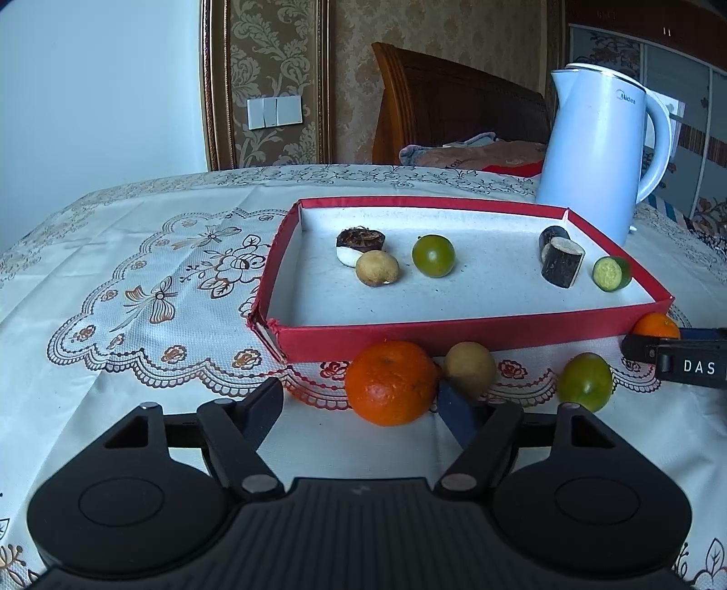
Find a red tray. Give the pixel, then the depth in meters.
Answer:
(455, 334), 0.180 meters

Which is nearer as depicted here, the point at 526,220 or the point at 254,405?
the point at 254,405

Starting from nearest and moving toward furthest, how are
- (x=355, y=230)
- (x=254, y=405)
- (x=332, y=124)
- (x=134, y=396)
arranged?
(x=254, y=405) → (x=134, y=396) → (x=355, y=230) → (x=332, y=124)

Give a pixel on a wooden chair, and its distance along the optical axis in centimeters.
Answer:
(455,105), 126.1 centimeters

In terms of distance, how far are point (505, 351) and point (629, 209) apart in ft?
1.122

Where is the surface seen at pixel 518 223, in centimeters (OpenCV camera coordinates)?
(17.6, -8.7, 34.4)

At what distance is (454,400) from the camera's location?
0.391 feet

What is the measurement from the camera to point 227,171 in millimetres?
590

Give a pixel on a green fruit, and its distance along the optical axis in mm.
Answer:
[433,255], 255 mm

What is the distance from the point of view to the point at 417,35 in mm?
1095

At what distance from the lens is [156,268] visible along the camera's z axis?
0.285 meters

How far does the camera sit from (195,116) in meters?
0.719

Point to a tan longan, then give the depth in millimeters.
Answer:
[377, 269], 243 millimeters

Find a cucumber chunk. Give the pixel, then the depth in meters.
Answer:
[611,273], 0.249 meters

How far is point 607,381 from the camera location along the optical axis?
14.5 centimetres

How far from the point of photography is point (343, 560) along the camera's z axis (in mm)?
41

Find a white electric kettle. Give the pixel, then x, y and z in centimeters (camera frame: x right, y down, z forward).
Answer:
[600,159], at (29.5, -17.6, 31.5)

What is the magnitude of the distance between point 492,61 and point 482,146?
2.599 ft

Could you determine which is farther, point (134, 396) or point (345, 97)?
point (345, 97)

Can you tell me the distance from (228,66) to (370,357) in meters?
0.907

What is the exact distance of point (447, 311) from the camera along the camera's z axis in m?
0.235

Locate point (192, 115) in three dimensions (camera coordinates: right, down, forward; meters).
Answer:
(-0.438, -0.490, 0.715)

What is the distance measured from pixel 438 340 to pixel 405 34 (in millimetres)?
1416
